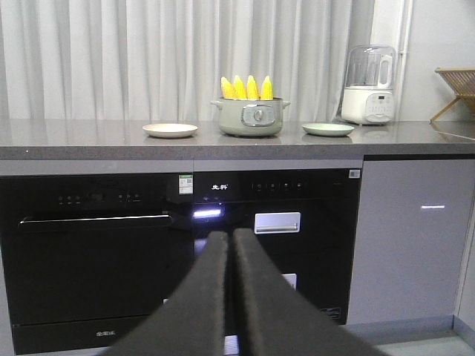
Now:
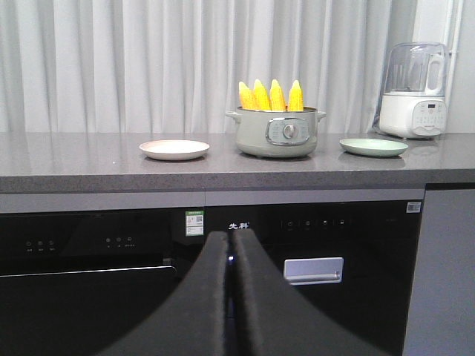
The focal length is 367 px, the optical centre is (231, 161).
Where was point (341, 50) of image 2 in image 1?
[310, 51]
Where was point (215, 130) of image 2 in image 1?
[204, 118]
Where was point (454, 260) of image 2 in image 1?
[388, 216]
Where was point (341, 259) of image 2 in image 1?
[299, 213]
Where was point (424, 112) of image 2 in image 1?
[375, 102]
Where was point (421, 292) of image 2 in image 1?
[362, 241]
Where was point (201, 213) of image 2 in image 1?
[191, 176]
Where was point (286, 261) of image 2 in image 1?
[256, 215]
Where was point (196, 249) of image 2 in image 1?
[186, 205]
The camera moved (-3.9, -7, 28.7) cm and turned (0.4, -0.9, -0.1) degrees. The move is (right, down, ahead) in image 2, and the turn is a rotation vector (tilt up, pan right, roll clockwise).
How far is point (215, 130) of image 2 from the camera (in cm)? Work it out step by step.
Same point in image 1: (204, 118)
Lens distortion: small
With the camera's turn undone = (204, 118) rotated by (-0.4, 0.9, 0.1) degrees = (210, 121)
Disparity in y = 121 - 130 = -9 px, too small to triangulate
Depth ≈ 150.2 cm
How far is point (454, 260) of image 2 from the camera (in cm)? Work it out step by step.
Same point in image 1: (388, 216)
Lens distortion: small
With the camera's turn undone = (388, 216) rotated by (-0.4, 0.9, 0.1) degrees = (395, 219)
Disparity in x = 395 - 454 = -59 px
Pixels from centre = 395 - 231 = 164 px
Depth = (focal length * move right - pixels from centre * move ahead) / disparity = (367 * (-3.9) - 164 * 28.7) / (-59) = (-1431.3 - 4706.8) / (-59) = -6138.1 / (-59) = 104.0 cm
